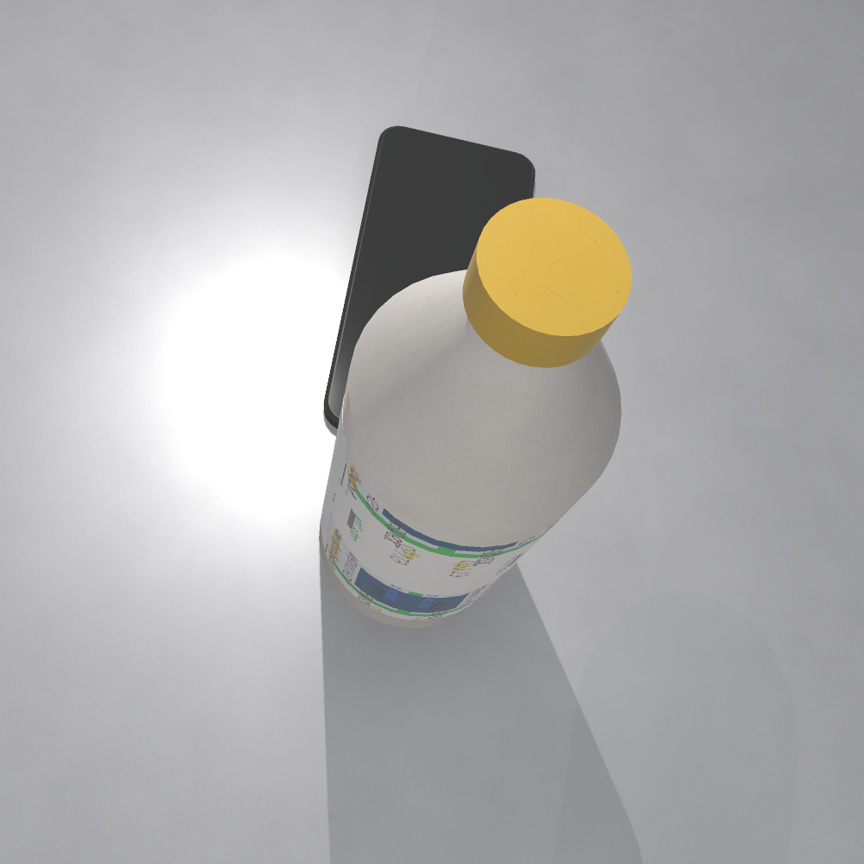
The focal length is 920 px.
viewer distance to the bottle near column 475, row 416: 0.192 m
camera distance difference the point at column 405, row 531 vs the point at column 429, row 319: 0.033 m
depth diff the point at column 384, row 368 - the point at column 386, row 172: -0.185 m
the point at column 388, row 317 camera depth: 0.215 m
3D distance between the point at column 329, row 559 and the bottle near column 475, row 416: 0.138 m
